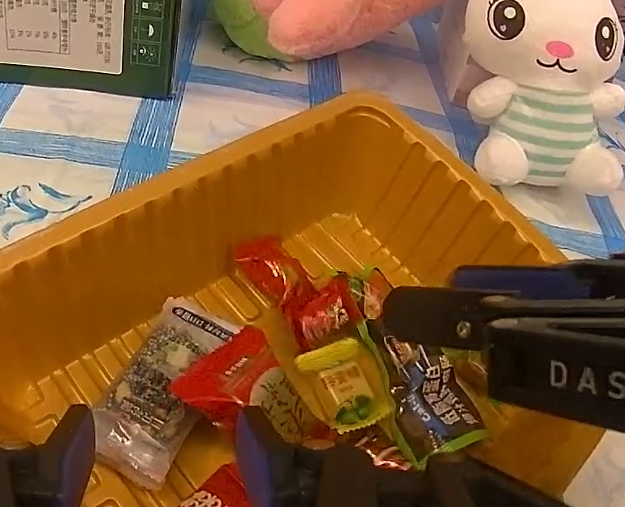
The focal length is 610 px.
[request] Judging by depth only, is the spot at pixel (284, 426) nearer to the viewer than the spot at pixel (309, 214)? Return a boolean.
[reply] True
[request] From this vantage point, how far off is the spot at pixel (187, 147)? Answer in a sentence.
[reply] Measured from the camera, the spot at pixel (187, 147) is 38.3 cm away.
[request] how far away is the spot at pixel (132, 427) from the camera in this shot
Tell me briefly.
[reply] The depth of the spot at pixel (132, 427) is 22.9 cm.
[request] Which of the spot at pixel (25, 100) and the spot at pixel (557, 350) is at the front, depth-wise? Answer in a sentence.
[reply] Of the spot at pixel (25, 100) and the spot at pixel (557, 350), the camera is closer to the spot at pixel (557, 350).
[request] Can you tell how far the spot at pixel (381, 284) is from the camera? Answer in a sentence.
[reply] The spot at pixel (381, 284) has a depth from the camera of 31.7 cm.
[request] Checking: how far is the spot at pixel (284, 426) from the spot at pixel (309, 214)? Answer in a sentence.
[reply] Measured point to point, the spot at pixel (284, 426) and the spot at pixel (309, 214) are 14.0 cm apart.
